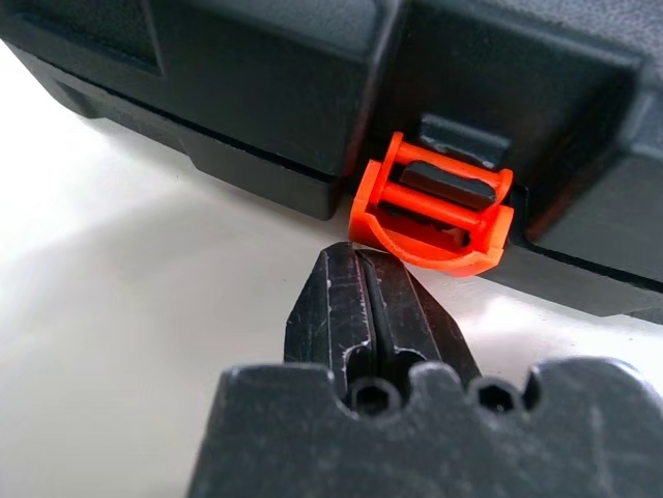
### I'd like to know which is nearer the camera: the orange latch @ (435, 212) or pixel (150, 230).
The orange latch @ (435, 212).

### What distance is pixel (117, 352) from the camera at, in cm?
10.2cm.

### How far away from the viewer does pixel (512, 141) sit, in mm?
73mm.

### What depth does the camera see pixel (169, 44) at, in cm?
6.6cm.

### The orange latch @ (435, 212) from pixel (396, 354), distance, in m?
0.029m.

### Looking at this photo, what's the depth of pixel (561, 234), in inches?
2.9in.

